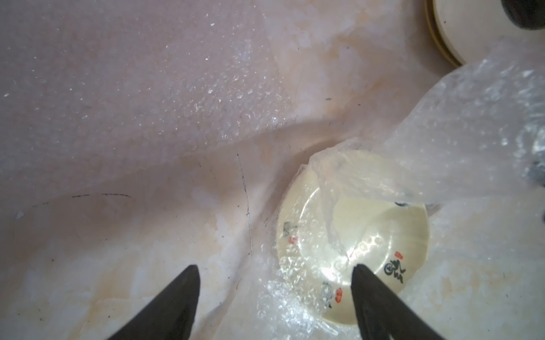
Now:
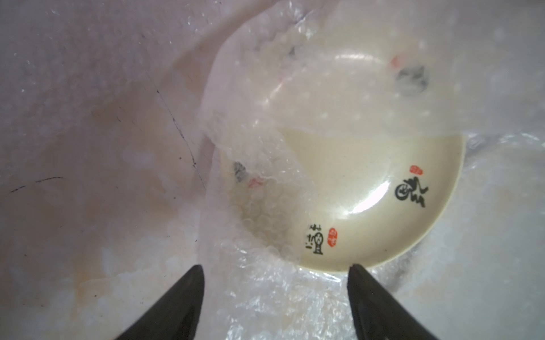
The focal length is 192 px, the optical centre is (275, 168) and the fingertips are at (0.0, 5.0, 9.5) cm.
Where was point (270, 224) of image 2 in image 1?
[296, 275]
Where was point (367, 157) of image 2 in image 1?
[369, 239]
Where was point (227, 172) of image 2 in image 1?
[279, 227]
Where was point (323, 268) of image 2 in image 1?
[330, 318]
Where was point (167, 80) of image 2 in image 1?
[247, 149]
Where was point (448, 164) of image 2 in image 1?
[418, 256]
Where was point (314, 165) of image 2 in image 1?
[335, 237]
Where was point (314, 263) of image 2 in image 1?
[325, 313]
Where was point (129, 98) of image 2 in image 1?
[214, 153]
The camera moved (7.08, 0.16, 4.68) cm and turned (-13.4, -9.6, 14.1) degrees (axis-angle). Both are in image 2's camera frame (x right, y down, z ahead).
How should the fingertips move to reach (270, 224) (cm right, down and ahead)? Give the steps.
In image 1: (296, 275)
Lens distortion: small
Without the rotation = (296, 275) rotated by (13.4, 9.6, -14.1) degrees = (345, 214)
Disparity in x = 345 - 270 = 75 px
Pixels from centre = 345 - 275 = 70 px
Depth = (focal length * move right - pixels from centre * move ahead) / disparity = (192 * 7.08 - 70 * 4.68) / 75 = (1359.36 - 327.6) / 75 = 1031.76 / 75 = 13.8 cm
Right of the camera: about -0.3 cm
Down from the camera: about 3.8 cm
From the fingertips = (right, down, depth) - fingertips = (-0.3, 3.8, 13.8) - (0.0, 5.0, 9.5) = (-0.3, -1.2, 4.3) cm
Between the fingers? no
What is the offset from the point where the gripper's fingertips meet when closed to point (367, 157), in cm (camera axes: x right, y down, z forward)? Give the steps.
In image 1: (369, 239)
Lens distortion: small
Without the rotation = (369, 239) rotated by (13.4, 9.6, -14.1) degrees = (418, 166)
Disparity in x = 418 - 367 = 51 px
Pixels from centre = 418 - 275 = 143 px
Depth = (focal length * move right - pixels from centre * move ahead) / disparity = (192 * 7.08 - 143 * 4.68) / 51 = (1359.36 - 669.24) / 51 = 690.12 / 51 = 13.5 cm
Right of the camera = (x - centre x) * depth / focal length = (367 - 275) * 13.5 / 192 = 6.5 cm
Down from the camera = (y - centre y) * depth / focal length = (157 - 168) * 13.5 / 192 = -0.8 cm
From the fingertips = (right, down, depth) - fingertips = (6.5, -0.8, 13.5) - (0.0, 5.0, 9.5) = (6.5, -5.8, 4.0) cm
Between the fingers? no
